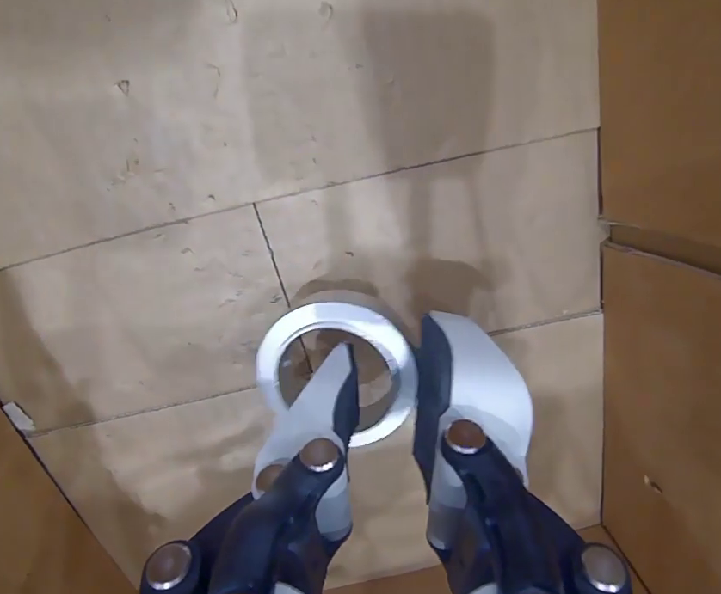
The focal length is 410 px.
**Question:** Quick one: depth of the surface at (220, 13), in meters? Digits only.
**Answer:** 0.117

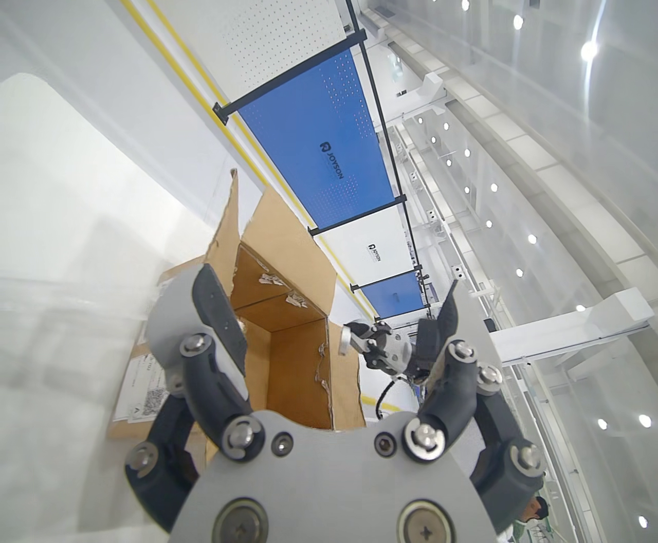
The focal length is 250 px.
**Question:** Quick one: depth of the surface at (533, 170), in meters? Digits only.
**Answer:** 4.459

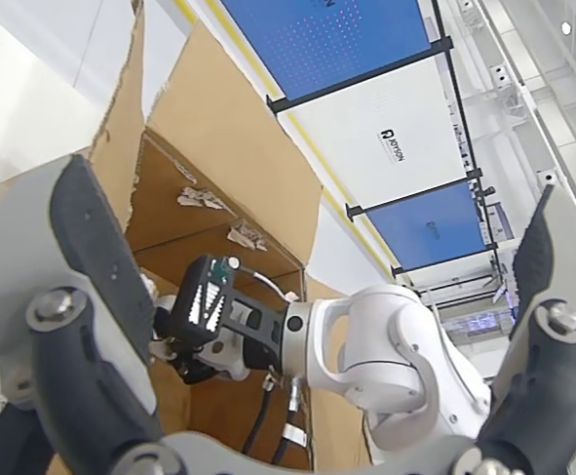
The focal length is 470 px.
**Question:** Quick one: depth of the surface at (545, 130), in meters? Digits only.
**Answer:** 5.779

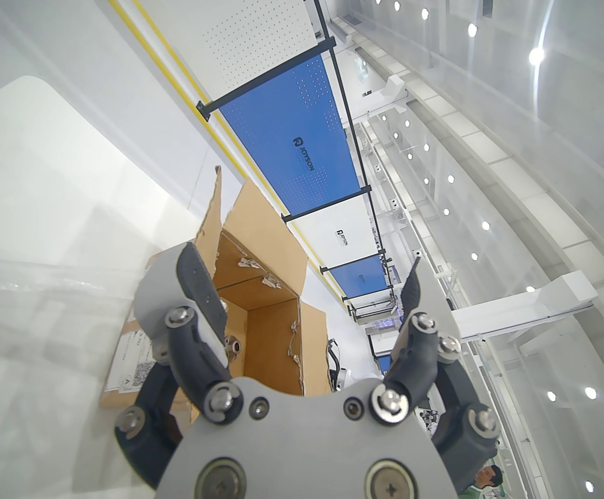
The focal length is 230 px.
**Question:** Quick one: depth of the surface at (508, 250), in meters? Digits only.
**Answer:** 4.870

